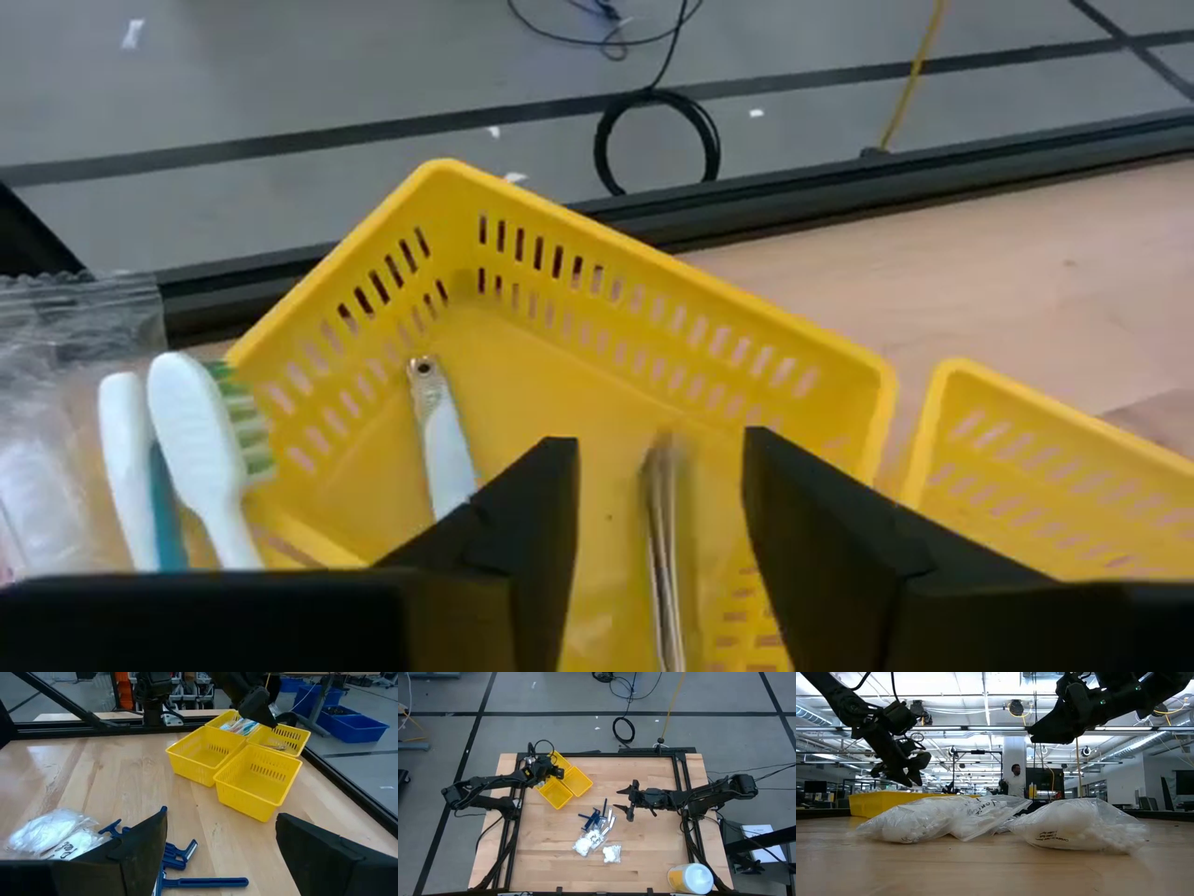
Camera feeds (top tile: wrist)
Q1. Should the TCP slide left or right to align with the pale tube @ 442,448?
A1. left

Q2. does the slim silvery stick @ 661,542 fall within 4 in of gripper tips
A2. yes

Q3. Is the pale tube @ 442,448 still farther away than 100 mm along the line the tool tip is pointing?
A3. no

